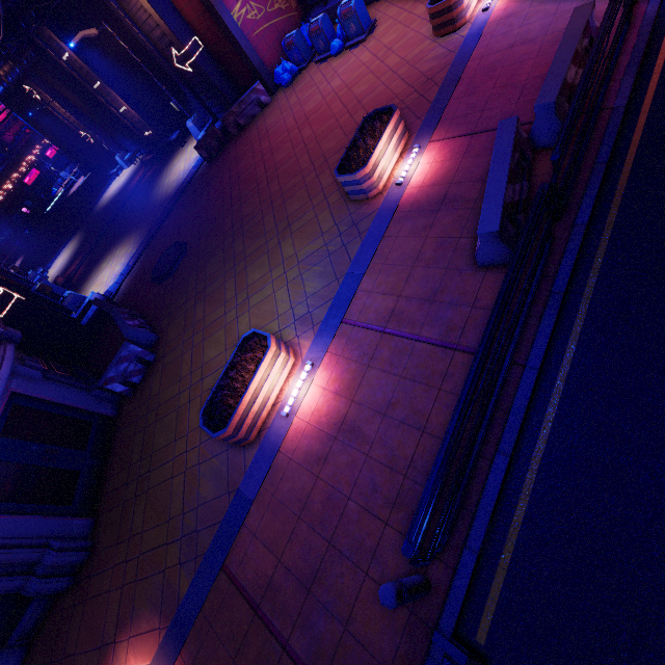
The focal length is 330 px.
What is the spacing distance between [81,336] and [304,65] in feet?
50.3

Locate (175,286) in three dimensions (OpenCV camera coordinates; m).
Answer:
(-5.78, -1.70, 12.22)

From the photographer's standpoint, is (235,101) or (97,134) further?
(97,134)

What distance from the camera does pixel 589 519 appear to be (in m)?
3.81

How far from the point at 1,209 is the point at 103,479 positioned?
58.4m

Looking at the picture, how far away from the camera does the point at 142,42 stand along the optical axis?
50.7 feet

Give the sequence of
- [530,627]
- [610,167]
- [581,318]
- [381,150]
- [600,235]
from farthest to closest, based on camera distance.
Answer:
1. [381,150]
2. [610,167]
3. [600,235]
4. [581,318]
5. [530,627]

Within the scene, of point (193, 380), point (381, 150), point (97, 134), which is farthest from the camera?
point (97, 134)

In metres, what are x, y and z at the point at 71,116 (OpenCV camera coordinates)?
(-20.43, -16.86, 26.00)

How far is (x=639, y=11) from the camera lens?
21.0 ft

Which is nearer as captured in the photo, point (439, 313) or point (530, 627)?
point (530, 627)

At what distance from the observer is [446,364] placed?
210 inches

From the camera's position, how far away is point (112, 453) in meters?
9.45

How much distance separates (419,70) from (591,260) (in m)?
8.23

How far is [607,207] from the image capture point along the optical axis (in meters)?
5.27

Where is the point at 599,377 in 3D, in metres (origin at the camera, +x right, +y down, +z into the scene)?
(3.48, 0.59, 4.35)

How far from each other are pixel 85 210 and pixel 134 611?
110 ft

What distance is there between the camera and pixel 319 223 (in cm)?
900

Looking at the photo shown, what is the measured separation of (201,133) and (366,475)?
19978mm

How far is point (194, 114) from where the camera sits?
18359 millimetres

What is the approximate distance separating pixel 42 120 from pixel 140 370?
118 ft

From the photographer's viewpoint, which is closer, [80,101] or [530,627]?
[530,627]

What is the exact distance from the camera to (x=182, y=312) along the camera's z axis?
11000 millimetres
